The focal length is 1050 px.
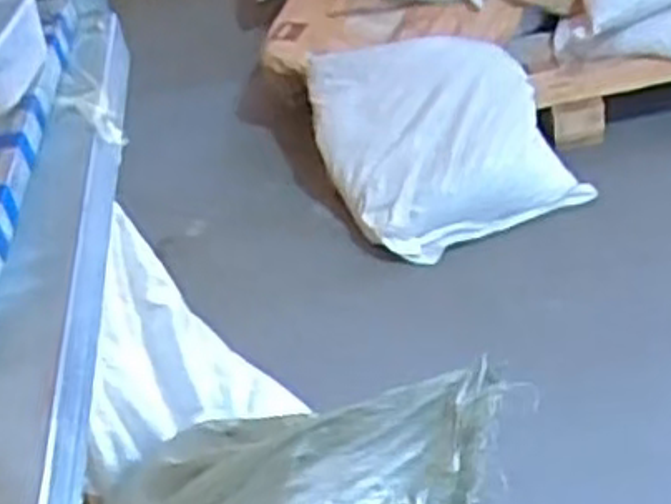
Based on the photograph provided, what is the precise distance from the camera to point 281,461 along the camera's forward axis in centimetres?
119.1

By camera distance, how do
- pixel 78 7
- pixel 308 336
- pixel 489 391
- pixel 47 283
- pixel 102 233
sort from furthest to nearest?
pixel 308 336 > pixel 489 391 > pixel 78 7 > pixel 102 233 > pixel 47 283

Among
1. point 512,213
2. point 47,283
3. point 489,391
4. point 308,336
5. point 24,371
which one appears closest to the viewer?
point 24,371

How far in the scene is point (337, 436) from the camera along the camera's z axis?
3.958 ft

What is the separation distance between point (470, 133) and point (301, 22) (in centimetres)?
47.8

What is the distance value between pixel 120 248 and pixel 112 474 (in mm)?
301

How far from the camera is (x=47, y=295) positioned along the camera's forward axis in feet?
1.70

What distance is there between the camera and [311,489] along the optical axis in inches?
44.18

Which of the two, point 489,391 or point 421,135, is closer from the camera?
point 489,391

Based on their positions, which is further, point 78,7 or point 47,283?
point 78,7

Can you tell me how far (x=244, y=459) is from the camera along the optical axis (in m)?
1.22

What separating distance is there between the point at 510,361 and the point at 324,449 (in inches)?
25.45

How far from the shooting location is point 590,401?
1724 millimetres

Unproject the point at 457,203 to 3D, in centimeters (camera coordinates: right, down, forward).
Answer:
(22.4, -8.8, 191.5)

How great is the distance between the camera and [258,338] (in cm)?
172.6

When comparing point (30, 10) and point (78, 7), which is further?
point (78, 7)

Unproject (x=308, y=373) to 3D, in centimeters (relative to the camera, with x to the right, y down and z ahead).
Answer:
(-4.3, 19.7, 170.2)

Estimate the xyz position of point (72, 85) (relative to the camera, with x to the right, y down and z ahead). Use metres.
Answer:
(-0.170, -0.107, 0.697)

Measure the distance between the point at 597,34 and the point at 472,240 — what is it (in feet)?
1.92

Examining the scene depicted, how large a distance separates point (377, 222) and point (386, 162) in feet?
0.41

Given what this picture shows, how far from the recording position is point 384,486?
3.691 ft

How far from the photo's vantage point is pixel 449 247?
1.89m

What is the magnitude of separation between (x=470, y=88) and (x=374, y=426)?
1.01m
